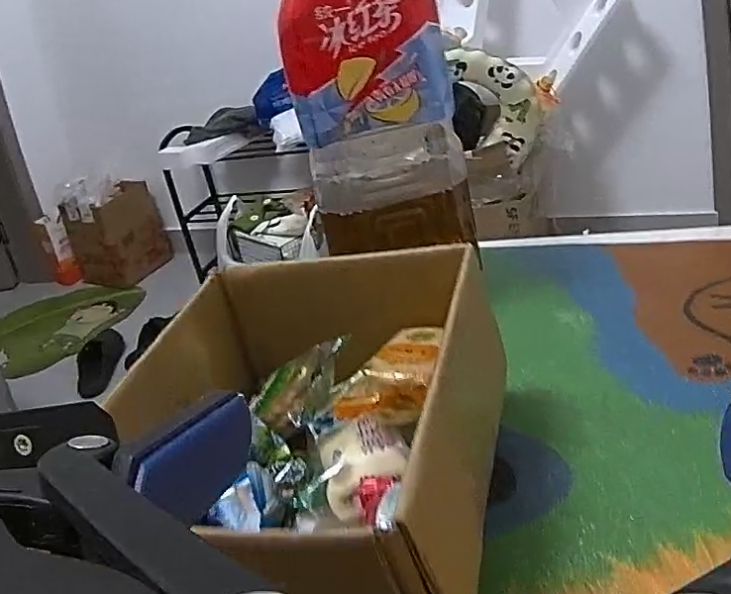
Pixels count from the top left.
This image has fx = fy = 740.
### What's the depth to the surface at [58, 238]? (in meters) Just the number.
2.62

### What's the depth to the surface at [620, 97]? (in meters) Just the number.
1.80

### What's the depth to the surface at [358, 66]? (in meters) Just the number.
0.44

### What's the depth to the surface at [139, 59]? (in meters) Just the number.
2.31

